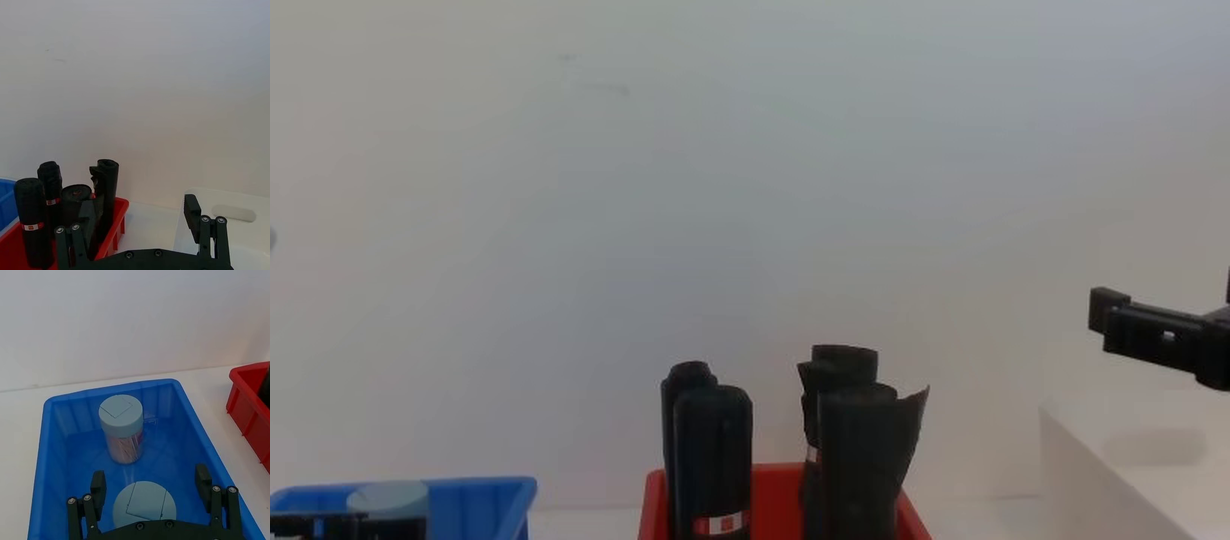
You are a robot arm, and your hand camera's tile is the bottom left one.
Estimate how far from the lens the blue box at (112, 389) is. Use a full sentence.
The camera is separated from the blue box at (112, 389) by 0.296 m.
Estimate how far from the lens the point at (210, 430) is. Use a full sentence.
The camera is separated from the point at (210, 430) by 0.334 m.
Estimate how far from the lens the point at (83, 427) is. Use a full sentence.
The camera is separated from the point at (83, 427) by 0.322 m.
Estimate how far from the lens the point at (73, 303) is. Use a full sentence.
The camera is separated from the point at (73, 303) by 0.319 m.
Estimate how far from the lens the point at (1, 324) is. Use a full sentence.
The camera is separated from the point at (1, 324) by 0.323 m.
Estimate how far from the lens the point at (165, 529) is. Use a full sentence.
The camera is separated from the point at (165, 529) by 0.128 m.
